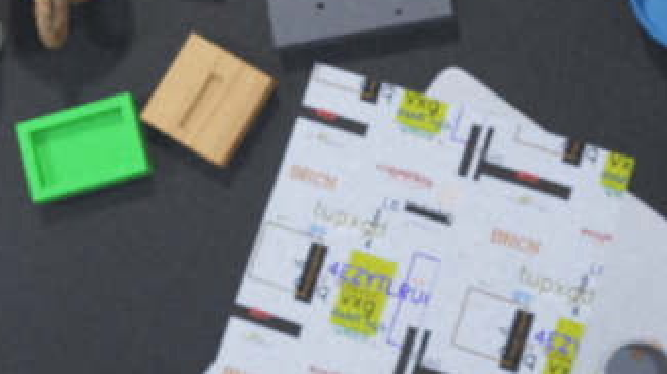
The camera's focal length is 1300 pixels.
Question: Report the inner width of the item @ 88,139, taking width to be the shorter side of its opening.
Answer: 1.5 inches

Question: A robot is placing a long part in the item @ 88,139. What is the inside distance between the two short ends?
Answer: 2.5 inches

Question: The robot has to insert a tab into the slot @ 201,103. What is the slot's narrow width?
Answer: 0.4 inches

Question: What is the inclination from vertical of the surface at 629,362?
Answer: 89 deg

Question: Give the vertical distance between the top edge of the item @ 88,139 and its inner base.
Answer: 0.4 inches

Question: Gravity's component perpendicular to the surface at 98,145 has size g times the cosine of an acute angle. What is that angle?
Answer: 0 deg

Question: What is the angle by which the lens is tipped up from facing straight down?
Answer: 9 deg

